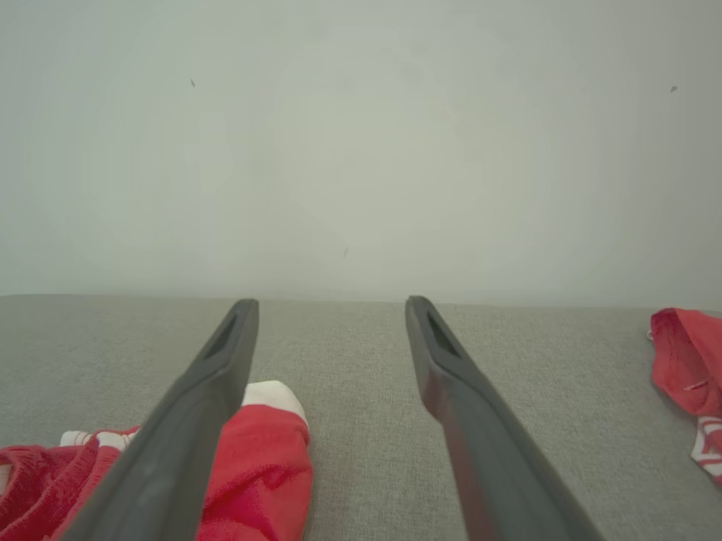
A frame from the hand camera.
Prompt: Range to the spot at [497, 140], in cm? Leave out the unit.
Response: 48.2

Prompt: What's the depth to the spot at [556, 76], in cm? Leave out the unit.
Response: 44.9

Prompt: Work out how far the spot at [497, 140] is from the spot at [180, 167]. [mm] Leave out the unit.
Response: 441

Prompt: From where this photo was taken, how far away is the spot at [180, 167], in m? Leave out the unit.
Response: 0.547

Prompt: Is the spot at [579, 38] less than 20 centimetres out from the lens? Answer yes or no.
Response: No.

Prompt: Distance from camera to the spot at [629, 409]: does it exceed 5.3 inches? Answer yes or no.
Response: Yes.

